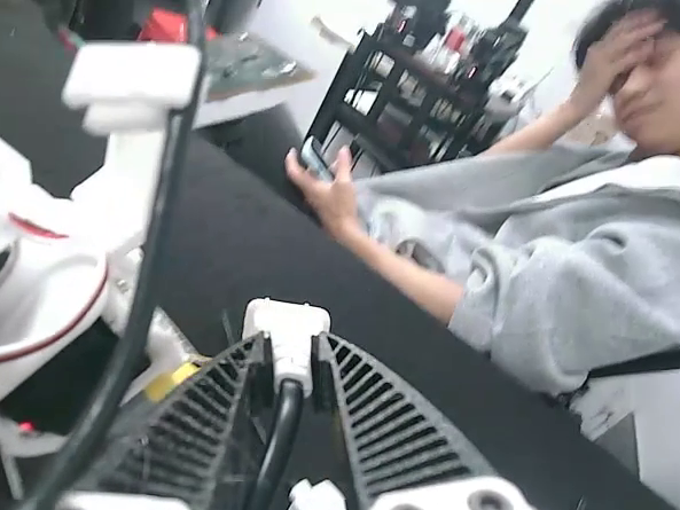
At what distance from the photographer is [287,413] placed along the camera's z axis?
11.7 centimetres

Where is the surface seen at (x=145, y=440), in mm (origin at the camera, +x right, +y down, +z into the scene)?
(-32, 31, 86)

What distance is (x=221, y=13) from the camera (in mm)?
2264

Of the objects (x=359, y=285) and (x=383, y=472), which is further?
(x=359, y=285)

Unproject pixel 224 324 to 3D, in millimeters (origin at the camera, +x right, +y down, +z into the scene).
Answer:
(-81, 49, 361)

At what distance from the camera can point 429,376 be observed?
43.2 cm

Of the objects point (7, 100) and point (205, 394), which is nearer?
point (205, 394)

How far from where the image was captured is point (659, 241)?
19.80 inches

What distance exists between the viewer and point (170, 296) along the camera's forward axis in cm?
35.6

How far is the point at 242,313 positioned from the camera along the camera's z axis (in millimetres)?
379

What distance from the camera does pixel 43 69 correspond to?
0.493 meters

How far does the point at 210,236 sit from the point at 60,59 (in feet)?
0.900

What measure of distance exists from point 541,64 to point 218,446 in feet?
6.772

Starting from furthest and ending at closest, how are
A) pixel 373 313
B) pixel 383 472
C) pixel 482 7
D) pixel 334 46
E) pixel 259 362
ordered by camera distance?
pixel 334 46
pixel 482 7
pixel 373 313
pixel 259 362
pixel 383 472

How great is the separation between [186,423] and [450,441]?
0.046 m

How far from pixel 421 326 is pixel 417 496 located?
413 millimetres

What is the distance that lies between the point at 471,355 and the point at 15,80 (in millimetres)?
480

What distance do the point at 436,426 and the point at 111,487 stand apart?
5.3 cm

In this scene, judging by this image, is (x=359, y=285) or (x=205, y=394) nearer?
(x=205, y=394)

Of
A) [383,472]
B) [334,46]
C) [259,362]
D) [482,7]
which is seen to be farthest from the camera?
[334,46]

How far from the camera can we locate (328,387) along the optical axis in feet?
0.381

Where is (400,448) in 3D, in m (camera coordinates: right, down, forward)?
(0.010, 0.033, 0.088)

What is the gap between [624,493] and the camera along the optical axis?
44.2 centimetres
